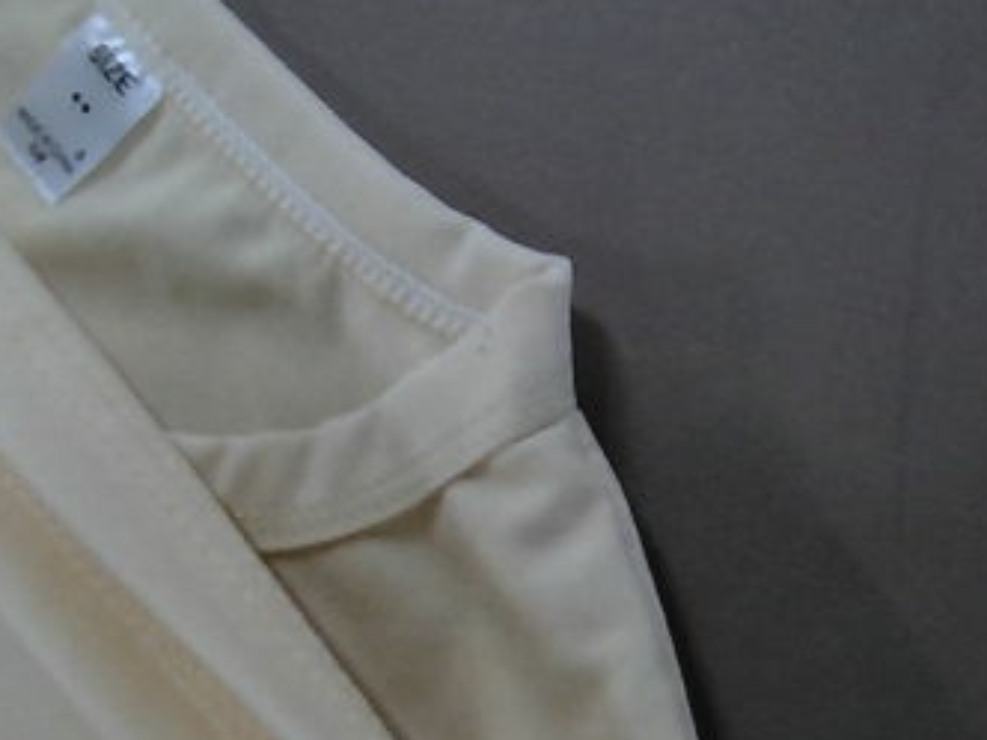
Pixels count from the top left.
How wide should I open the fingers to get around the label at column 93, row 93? I'd estimate 26 millimetres.
